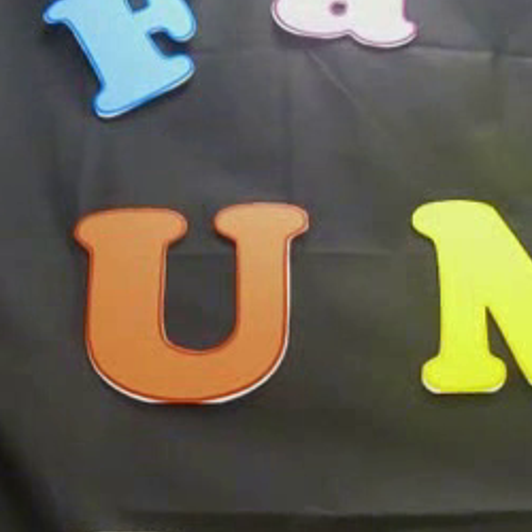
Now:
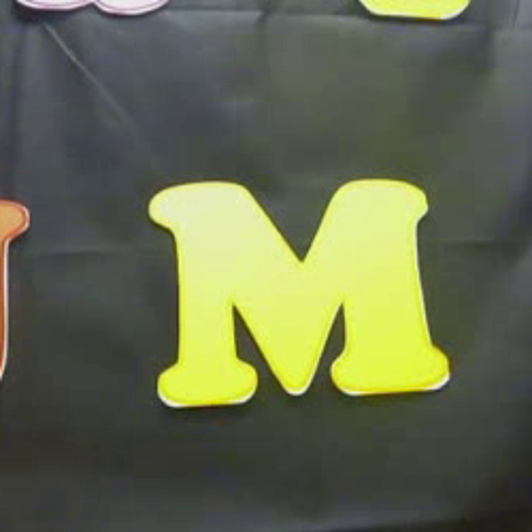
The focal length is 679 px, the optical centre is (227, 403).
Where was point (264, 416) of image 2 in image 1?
[509, 405]
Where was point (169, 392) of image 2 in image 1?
[431, 380]
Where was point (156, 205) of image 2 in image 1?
[418, 217]
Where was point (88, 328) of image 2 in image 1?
[358, 320]
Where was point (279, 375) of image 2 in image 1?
[524, 369]
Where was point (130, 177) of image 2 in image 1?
[394, 191]
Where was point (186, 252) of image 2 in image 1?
[445, 259]
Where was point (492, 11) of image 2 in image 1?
out of view
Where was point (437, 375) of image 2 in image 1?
out of view
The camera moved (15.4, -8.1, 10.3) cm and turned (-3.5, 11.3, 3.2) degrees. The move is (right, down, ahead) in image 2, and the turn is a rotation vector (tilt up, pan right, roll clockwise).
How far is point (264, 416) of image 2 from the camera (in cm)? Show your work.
In image 1: (509, 405)
Lens distortion: too large to triangulate
Depth by eye ≈ 76.2 cm
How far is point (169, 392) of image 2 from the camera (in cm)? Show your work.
In image 1: (431, 380)
Lens distortion: too large to triangulate
Depth by eye ≈ 75.3 cm
